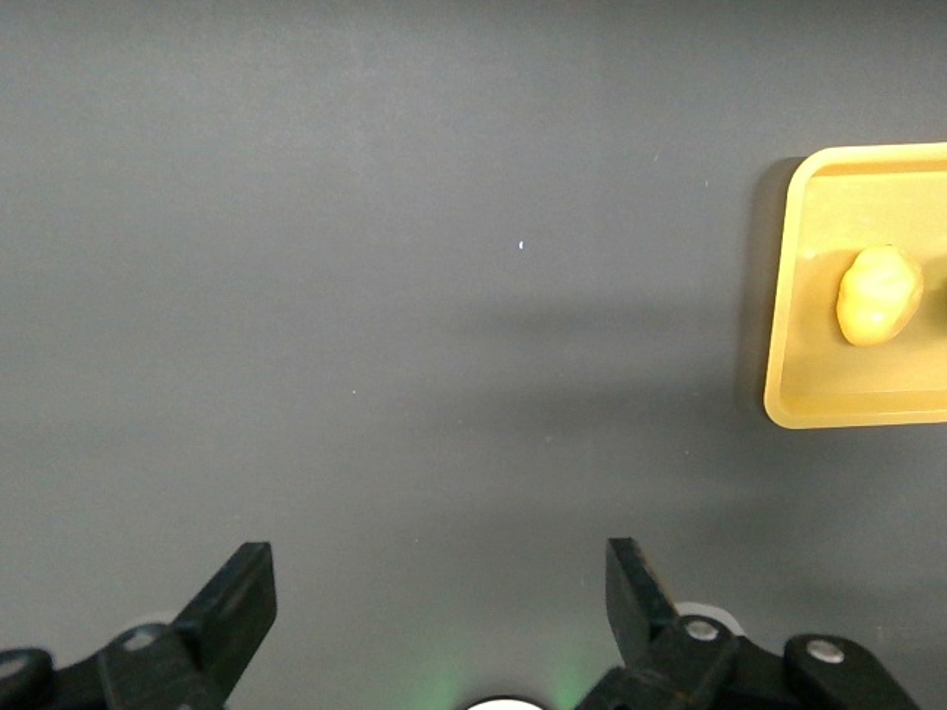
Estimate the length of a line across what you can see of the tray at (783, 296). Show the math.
Actual size ≈ 26.9 cm
Edges: (854, 147), (854, 426)
Size in the image = 426 − 147 = 279 px
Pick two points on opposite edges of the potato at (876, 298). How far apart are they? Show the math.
Actual size ≈ 6.7 cm
Edges: (844, 274), (907, 321)
Size in the image = √((907 − 844)² + (321 − 274)²) = 79 px
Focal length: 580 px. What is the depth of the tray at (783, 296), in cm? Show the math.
Distance from the camera = focal length × actual size ÷ size in the image = 580 × 26.9 ÷ 279 = 55.9 cm
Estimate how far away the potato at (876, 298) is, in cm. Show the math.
Distance from the camera = focal length × actual size ÷ size in the image = 580 × 6.7 ÷ 79 = 49.2 cm
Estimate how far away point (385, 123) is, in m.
0.505
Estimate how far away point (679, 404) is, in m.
0.590
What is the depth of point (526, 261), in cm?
54.3
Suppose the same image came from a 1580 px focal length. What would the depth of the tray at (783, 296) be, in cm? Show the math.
Distance from the camera = focal length × actual size ÷ size in the image = 1580 × 26.9 ÷ 279 = 152.3 cm
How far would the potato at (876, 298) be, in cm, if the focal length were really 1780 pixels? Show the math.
Distance from the camera = focal length × actual size ÷ size in the image = 1780 × 6.7 ÷ 79 = 151.0 cm
